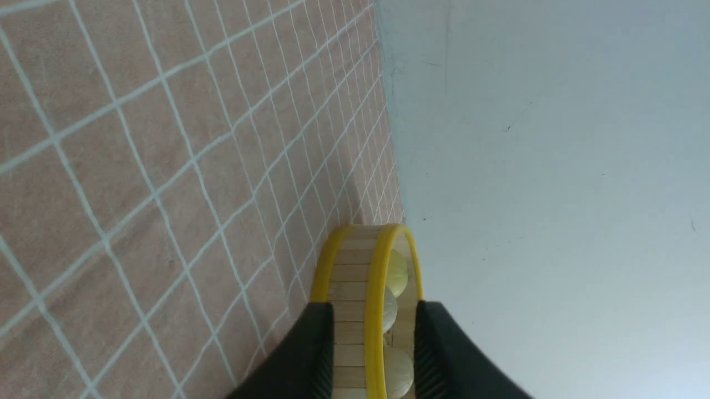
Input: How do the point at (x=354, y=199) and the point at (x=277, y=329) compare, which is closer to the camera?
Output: point at (x=277, y=329)
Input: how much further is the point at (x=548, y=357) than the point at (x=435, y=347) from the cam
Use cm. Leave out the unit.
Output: 90.6
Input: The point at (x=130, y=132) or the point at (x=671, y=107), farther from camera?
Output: point at (x=671, y=107)
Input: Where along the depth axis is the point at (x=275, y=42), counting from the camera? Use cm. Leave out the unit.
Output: 39.8
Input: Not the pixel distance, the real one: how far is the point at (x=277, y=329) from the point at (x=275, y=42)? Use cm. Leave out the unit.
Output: 22.4
